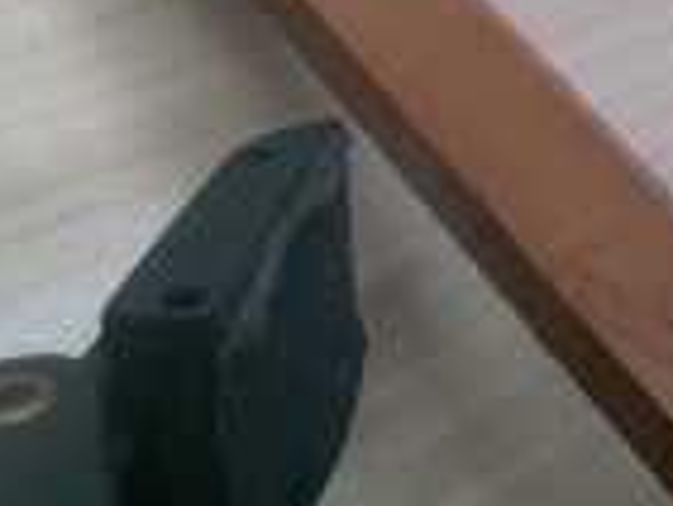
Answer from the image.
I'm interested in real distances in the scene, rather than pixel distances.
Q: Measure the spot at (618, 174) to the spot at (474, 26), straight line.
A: about 24 millimeters
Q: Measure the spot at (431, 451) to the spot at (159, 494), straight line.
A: about 60 millimeters
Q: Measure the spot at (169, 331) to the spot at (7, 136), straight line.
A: about 72 millimeters
